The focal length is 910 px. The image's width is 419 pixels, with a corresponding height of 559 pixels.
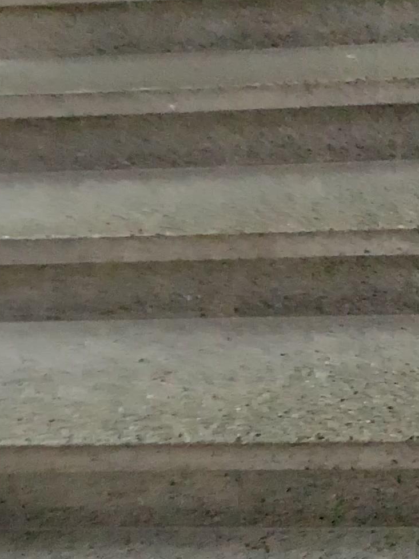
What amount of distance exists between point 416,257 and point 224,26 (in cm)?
71

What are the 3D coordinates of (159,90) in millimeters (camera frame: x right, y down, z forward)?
(-92, -353, 1691)

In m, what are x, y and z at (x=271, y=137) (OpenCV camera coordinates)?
(0.11, -0.26, 1.66)

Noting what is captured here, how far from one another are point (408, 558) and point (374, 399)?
20 cm

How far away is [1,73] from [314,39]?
2.09ft

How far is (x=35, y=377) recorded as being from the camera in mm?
1318

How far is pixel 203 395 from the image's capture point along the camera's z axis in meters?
1.27

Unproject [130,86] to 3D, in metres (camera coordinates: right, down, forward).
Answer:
(-0.15, -0.36, 1.70)

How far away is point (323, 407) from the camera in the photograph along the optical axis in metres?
1.23

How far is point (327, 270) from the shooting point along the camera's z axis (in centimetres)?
146

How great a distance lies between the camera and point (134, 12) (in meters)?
1.91

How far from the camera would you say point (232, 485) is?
1254mm

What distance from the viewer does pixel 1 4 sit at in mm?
1856

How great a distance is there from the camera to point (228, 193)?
1445 millimetres

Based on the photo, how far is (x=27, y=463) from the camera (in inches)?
45.9
